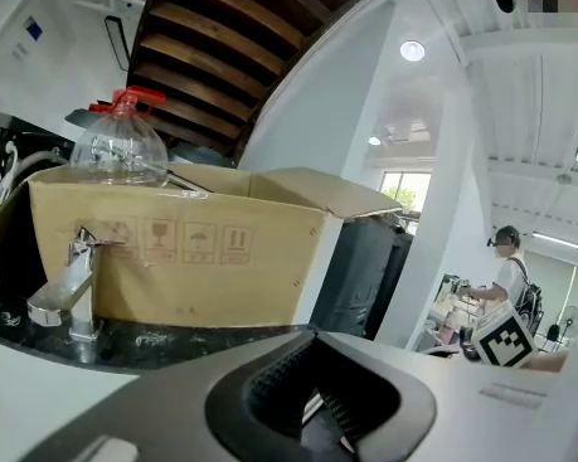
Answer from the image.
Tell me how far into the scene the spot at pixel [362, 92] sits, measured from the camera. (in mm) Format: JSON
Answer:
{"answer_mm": 710}
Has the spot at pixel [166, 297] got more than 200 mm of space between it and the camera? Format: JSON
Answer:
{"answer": true}
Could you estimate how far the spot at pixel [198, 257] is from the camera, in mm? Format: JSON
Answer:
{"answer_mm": 294}
